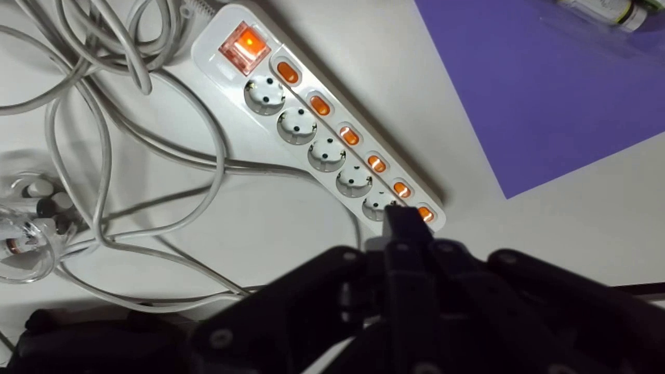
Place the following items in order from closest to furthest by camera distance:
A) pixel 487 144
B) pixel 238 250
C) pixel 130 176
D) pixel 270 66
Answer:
pixel 270 66
pixel 487 144
pixel 130 176
pixel 238 250

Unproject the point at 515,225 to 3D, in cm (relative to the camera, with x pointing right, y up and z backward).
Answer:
(22.3, -4.6, -47.3)

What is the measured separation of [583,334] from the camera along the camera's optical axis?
0.337 ft

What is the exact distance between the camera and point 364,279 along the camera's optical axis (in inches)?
4.76

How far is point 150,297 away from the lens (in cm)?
56.7

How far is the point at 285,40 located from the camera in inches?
13.54

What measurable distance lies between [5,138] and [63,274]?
0.208 metres

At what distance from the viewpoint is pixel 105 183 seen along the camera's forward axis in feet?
1.315

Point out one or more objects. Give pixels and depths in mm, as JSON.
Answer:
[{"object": "main switch", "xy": [244, 48], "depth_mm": 337}, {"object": "adapter", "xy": [327, 127], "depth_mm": 373}]

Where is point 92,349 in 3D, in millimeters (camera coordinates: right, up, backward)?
(-353, -234, -556)

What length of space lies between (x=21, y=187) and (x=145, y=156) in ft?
0.515

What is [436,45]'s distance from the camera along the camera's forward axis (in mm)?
364

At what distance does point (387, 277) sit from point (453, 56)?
0.323 meters

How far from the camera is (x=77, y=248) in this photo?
0.482m

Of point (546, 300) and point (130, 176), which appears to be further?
point (130, 176)

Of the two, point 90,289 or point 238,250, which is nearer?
point 238,250

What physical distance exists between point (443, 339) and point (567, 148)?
0.416 m

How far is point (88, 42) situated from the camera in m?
0.367
